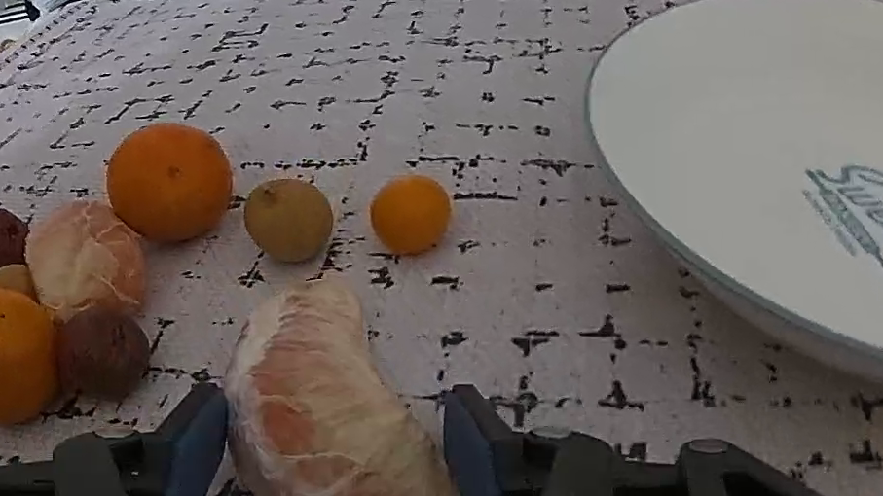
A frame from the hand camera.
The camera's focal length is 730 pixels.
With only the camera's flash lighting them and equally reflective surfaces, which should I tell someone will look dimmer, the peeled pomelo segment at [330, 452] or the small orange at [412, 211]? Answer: The small orange.
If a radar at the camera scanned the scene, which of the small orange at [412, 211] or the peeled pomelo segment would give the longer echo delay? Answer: The small orange.
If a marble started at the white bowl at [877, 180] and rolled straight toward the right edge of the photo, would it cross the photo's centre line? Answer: No.
